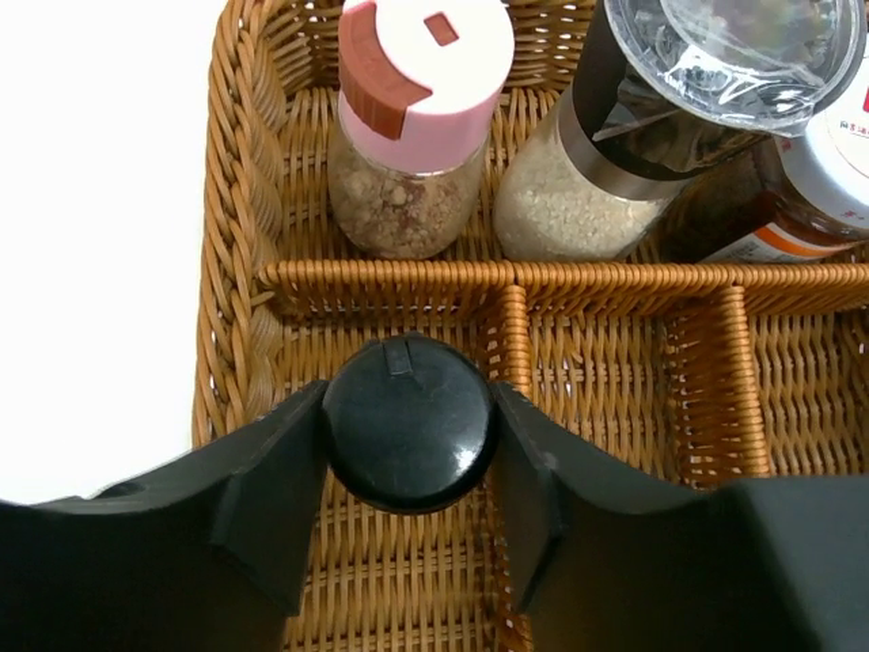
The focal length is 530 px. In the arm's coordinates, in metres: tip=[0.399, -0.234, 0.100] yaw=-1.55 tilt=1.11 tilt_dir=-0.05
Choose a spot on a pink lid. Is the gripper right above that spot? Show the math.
Pink lid: pixel (424, 61)
Going straight down, the gripper lands at: (407, 392)
Offset right in the image ≈ 0.001 m
Offset up in the image ≈ 0.081 m
Image right, in the arm's axes = (cos(yaw), sin(yaw)) = (cos(-1.55), sin(-1.55)) = (0.021, -1.000)
Image up, in the arm's axes = (-sin(yaw), cos(yaw)) = (1.000, 0.021)
Move = offset right × image right + offset up × image up = 0.001 × (0.021, -1.000) + 0.081 × (1.000, 0.021) = (0.081, 0.001) m
New position = tip + move = (0.399, -0.234) + (0.081, 0.001) = (0.480, -0.233) m
Length of the move = √(0.081² + 0.001²) = 0.081 m
Lined up (within 0.02 m)? 0.081 ≥ 0.02, so no
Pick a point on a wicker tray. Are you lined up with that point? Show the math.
Wicker tray: pixel (710, 374)
Going straight down, the gripper lands at: (407, 392)
Offset right in the image ≈ 0.123 m
Offset up in the image ≈ 0.012 m
Image right, in the arm's axes = (cos(yaw), sin(yaw)) = (cos(-1.55), sin(-1.55)) = (0.021, -1.000)
Image up, in the arm's axes = (-sin(yaw), cos(yaw)) = (1.000, 0.021)
Move = offset right × image right + offset up × image up = 0.123 × (0.021, -1.000) + 0.012 × (1.000, 0.021) = (0.015, -0.123) m
New position = tip + move = (0.399, -0.234) + (0.015, -0.123) = (0.414, -0.357) m
Length of the move = √(0.015² + (-0.123)²) = 0.124 m
Lined up (within 0.02 m)? 0.124 ≥ 0.02, so no
